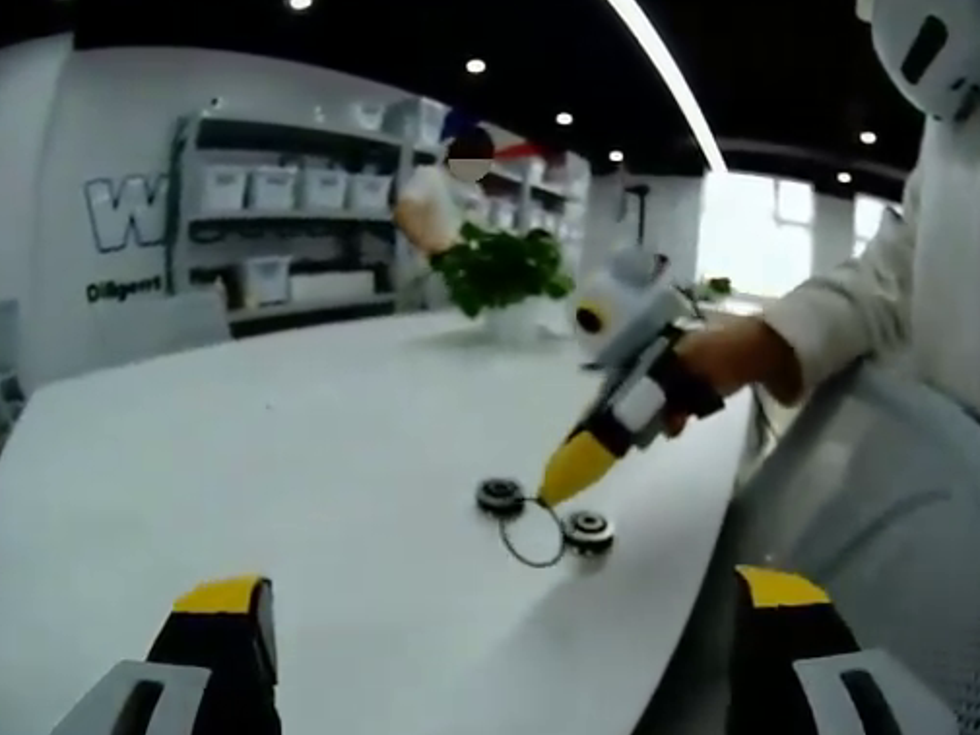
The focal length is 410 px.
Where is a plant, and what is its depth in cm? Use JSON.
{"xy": [493, 270], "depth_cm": 94.4}
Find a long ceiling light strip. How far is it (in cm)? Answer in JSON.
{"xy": [674, 82], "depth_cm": 228.3}
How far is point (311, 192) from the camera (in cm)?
200.0
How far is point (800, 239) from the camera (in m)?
3.739
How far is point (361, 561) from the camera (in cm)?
27.8
